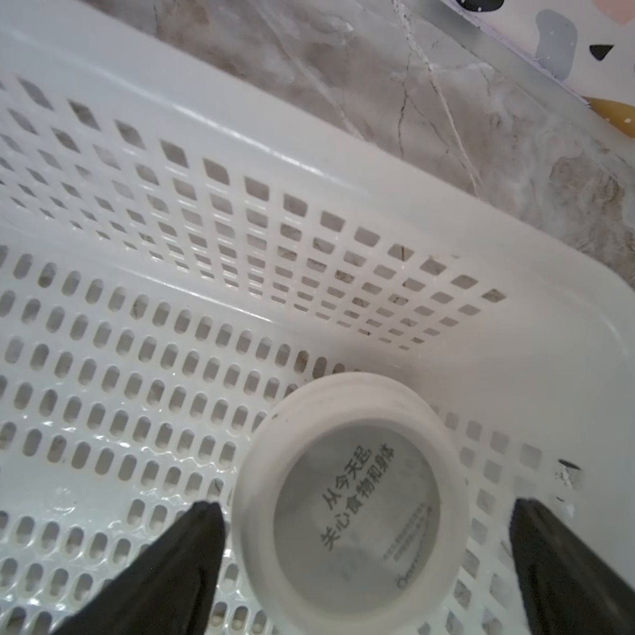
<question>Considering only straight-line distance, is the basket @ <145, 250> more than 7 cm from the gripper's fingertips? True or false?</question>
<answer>True</answer>
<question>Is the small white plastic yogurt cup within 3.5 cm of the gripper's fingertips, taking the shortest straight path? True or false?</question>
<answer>True</answer>
